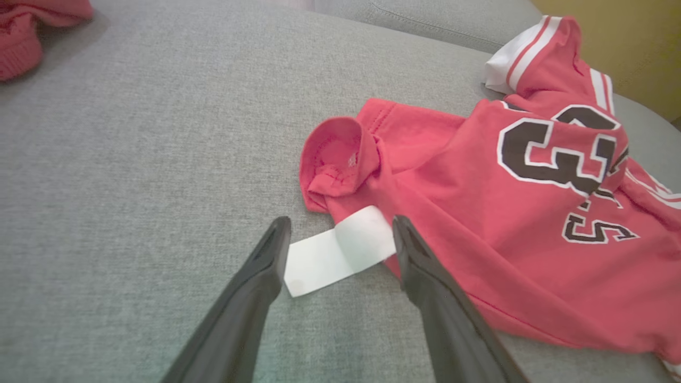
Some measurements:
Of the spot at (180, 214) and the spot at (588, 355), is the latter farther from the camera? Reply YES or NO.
YES
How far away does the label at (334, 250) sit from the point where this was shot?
I'd estimate 5 inches.
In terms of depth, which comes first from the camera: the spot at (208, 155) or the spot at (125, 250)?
The spot at (125, 250), I think.
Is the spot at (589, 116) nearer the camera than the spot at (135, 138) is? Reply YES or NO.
NO
